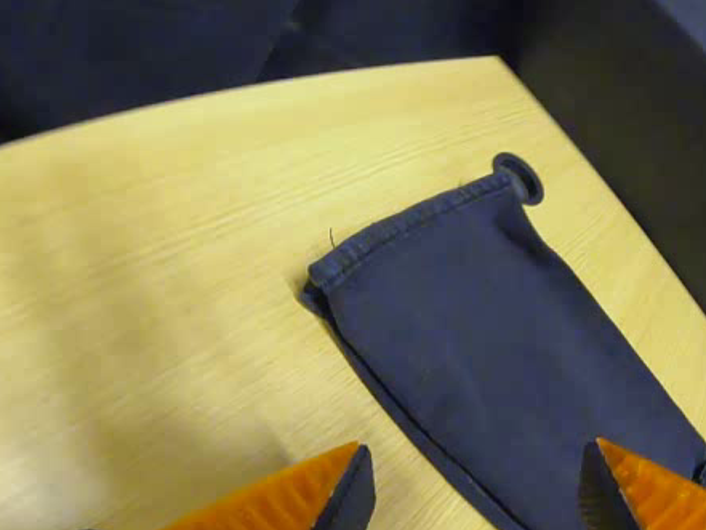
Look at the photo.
Please report the distance between the lens and point (453, 13).
about 51.2 centimetres
depth of point (415, 90)
about 40.5 centimetres
Point (455, 132): how much farther than the jeans @ (498, 351)?
about 12.6 centimetres
Need depth of the cuff hem @ (410, 226) from the camera.
about 28.8 centimetres
